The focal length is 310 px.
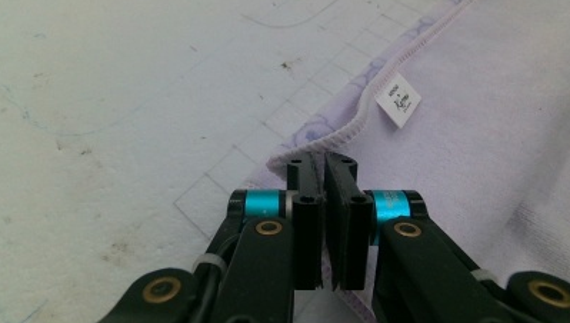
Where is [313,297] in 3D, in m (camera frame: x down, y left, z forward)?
(0.052, -0.011, 0.116)

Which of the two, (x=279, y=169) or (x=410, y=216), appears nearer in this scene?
(x=410, y=216)

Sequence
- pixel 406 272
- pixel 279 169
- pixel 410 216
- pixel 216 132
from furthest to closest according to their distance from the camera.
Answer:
pixel 216 132 → pixel 279 169 → pixel 410 216 → pixel 406 272

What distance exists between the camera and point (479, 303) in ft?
0.16

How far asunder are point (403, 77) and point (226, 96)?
0.10m

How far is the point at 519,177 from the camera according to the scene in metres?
0.15

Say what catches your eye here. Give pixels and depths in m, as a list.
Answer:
- tag (399, 102): 0.166 m

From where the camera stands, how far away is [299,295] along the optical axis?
0.12 m

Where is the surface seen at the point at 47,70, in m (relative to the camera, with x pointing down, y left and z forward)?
(-0.052, 0.135, 0.176)

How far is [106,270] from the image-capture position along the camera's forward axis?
0.401 feet

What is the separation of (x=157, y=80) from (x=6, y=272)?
4.33 inches

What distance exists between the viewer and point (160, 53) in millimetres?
185

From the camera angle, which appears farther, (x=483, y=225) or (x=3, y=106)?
(x=3, y=106)

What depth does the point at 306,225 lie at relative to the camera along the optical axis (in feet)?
0.27

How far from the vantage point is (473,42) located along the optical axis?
192 mm

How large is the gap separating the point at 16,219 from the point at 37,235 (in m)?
0.01

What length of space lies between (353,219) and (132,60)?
16.6 centimetres

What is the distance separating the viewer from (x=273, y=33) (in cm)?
19.6
